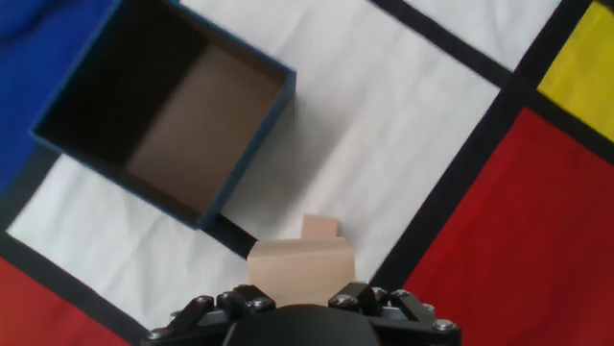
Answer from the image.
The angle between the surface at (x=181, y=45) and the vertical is 87°.
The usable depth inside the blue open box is 2.4 inches.
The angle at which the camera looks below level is 87°.
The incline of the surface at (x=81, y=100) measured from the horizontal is 90°.
